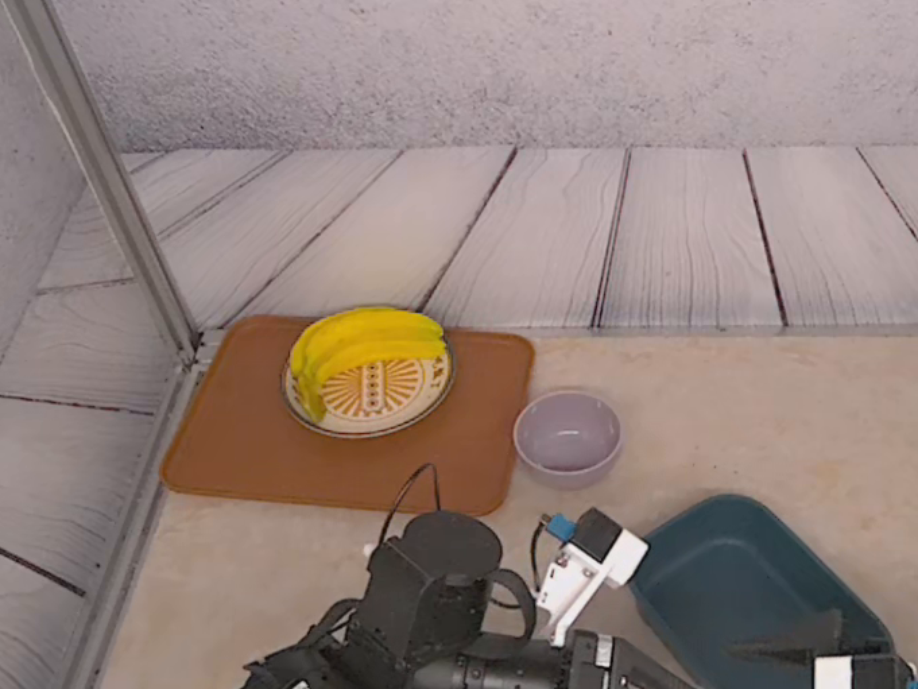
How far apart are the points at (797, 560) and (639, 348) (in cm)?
37.0
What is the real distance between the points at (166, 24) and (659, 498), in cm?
67.2
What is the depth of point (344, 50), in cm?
99.2
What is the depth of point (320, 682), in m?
0.543
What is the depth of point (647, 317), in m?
1.256
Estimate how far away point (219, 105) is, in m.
1.036
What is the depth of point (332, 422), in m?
1.122
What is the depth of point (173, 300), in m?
1.211
